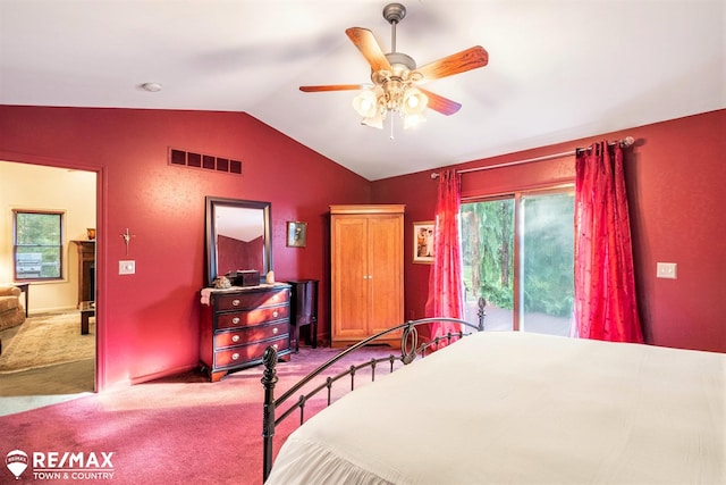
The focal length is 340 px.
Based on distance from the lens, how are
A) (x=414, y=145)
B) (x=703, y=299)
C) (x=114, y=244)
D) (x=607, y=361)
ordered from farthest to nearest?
(x=414, y=145) > (x=114, y=244) > (x=703, y=299) > (x=607, y=361)

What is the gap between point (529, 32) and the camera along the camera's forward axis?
6.91ft

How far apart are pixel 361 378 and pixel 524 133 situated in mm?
2826

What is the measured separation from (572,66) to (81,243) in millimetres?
7899

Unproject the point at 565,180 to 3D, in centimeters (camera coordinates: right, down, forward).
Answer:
(191, -59, 317)

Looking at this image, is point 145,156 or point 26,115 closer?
point 26,115

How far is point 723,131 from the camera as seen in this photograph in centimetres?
238

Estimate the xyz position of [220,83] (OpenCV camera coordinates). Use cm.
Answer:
(-121, -135, 286)

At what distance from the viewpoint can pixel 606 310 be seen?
2.76 metres

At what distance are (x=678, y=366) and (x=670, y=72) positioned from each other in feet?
6.35

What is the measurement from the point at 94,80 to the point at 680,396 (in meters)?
3.71

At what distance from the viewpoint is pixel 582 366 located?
1496 millimetres

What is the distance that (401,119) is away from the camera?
11.4 feet

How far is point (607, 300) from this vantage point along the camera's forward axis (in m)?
2.75

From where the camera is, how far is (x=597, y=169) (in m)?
2.85

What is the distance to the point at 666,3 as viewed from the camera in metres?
1.79

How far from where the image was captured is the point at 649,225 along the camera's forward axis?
2.70 metres

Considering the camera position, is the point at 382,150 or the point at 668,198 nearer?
the point at 668,198

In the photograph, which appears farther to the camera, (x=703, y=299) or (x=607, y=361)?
(x=703, y=299)

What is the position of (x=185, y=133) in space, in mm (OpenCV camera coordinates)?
(-1809, -1110, 3424)

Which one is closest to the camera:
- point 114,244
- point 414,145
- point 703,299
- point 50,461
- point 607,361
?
point 607,361

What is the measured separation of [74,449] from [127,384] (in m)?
1.00

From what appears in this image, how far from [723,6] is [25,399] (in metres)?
5.39
